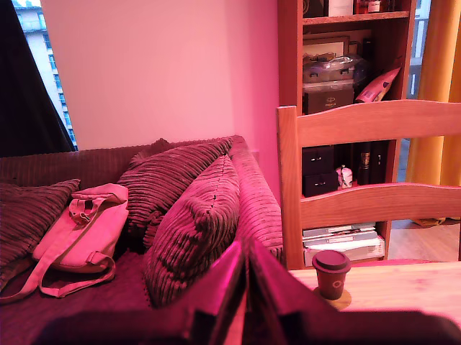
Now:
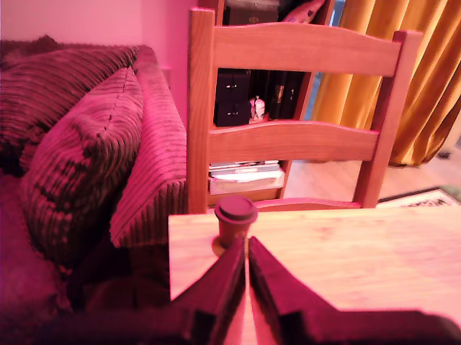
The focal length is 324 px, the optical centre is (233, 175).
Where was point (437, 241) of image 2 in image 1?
out of view
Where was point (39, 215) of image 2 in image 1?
[161, 285]
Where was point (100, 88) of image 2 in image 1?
[204, 174]
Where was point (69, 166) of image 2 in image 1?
[185, 240]
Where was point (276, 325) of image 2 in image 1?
on the gripper
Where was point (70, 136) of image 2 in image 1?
[184, 215]
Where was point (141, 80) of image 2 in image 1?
[236, 164]
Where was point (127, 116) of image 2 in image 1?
[227, 194]
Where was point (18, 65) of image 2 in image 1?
[142, 164]
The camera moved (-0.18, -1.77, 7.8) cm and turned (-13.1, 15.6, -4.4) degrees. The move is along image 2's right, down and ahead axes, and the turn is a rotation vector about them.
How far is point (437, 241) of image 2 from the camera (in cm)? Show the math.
Match in image 1: out of view, so can't triangulate
Depth ~ 33.0 cm
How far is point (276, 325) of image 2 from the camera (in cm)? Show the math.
Match in image 1: it moves with the camera, so can't triangulate
Depth ~ 7.1 cm
